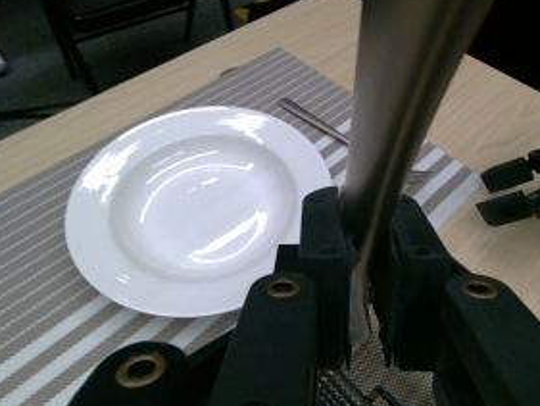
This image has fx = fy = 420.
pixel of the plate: (193, 204)
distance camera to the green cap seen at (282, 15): Not visible.
